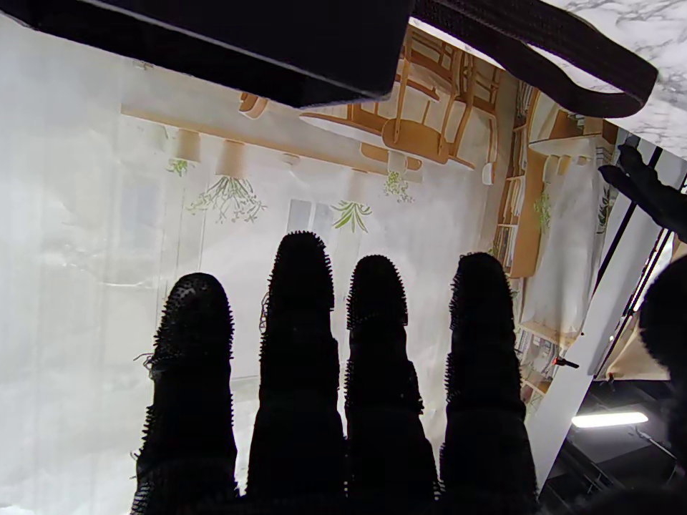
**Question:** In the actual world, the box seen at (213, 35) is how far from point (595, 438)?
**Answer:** approx. 440.8 centimetres

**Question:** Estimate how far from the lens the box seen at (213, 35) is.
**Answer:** approx. 11.0 centimetres

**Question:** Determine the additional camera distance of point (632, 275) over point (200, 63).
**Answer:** approx. 174.7 centimetres

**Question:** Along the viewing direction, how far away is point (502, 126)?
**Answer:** approx. 87.3 centimetres

